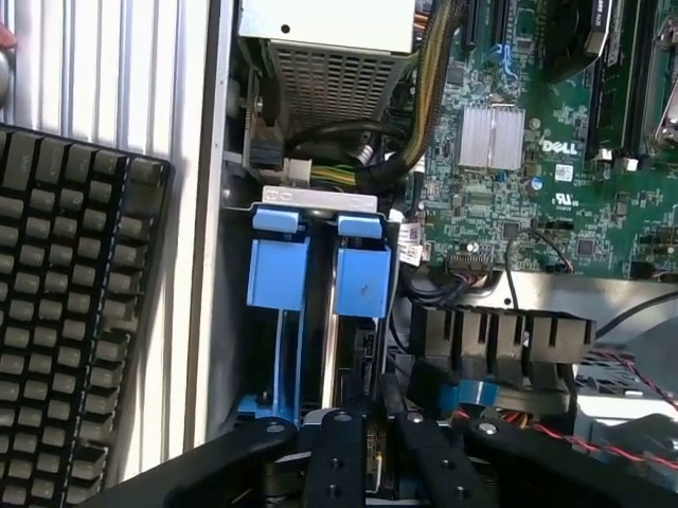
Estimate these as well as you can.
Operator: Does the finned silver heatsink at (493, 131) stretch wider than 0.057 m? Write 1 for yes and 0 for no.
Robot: 0
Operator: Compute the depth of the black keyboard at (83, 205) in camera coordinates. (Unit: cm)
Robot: It's about 28 cm away.
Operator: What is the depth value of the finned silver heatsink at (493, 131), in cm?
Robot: I'd estimate 29 cm.
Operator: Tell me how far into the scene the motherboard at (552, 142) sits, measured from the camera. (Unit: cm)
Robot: 30 cm from the camera.
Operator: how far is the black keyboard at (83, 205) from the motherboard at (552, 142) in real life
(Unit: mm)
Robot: They're about 336 mm apart.
